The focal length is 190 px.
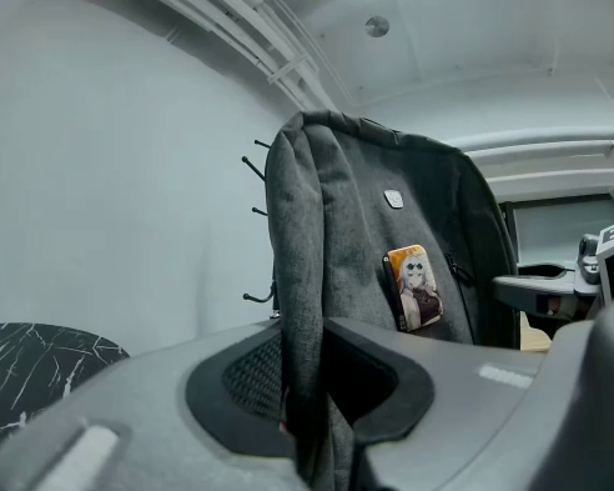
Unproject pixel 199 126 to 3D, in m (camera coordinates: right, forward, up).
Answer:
(-0.726, 1.010, 0.781)

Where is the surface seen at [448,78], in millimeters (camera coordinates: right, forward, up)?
(1587, 1311, 1807)

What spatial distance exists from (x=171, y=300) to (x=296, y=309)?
113.5cm

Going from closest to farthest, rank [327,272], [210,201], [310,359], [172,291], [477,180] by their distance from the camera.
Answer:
[310,359], [327,272], [477,180], [172,291], [210,201]

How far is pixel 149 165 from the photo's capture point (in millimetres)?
788

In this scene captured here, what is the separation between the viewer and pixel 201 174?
1.055 m

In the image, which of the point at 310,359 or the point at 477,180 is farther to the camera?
the point at 477,180

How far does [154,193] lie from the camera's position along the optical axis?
82.6 cm

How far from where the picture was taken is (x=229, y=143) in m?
1.217

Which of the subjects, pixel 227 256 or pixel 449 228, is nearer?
pixel 449 228

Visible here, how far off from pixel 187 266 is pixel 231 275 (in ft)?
1.035

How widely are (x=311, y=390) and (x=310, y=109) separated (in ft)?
6.819

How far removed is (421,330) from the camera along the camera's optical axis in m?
0.139

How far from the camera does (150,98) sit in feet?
2.348

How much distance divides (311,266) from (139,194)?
1.127 m

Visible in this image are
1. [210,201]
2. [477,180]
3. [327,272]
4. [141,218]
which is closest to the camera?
[327,272]

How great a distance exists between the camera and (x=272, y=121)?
1593mm

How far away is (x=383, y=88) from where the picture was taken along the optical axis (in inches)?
68.47

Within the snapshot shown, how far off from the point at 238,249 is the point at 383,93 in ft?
7.763

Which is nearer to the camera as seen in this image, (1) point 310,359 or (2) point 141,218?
(1) point 310,359

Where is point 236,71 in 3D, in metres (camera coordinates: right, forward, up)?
(-0.618, 1.187, 1.496)

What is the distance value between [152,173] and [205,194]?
1.123 feet

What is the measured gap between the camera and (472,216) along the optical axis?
0.174 meters
